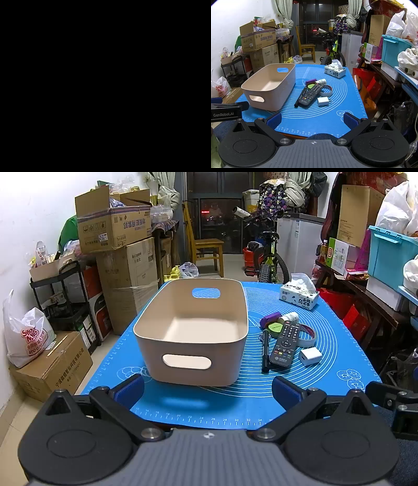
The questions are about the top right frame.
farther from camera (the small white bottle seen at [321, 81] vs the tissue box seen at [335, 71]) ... the tissue box
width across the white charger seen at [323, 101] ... 5.1 cm
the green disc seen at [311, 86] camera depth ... 52.6 cm
